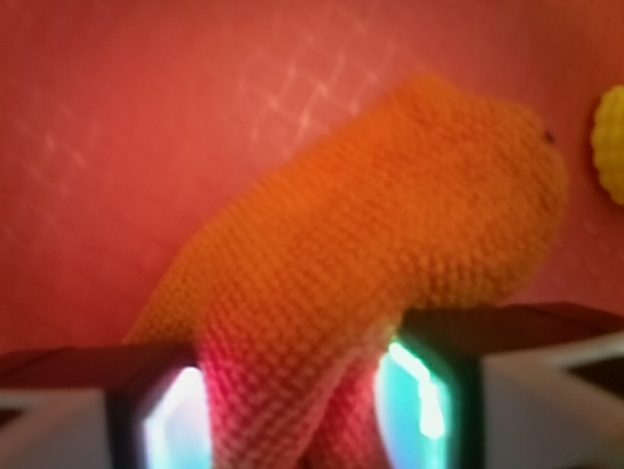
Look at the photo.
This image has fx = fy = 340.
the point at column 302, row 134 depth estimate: 8.6 centimetres
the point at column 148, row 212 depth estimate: 8.5 centimetres
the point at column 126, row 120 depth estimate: 8.2 centimetres
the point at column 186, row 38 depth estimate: 8.2 centimetres
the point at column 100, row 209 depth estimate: 8.4 centimetres
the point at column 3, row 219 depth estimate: 8.1 centimetres
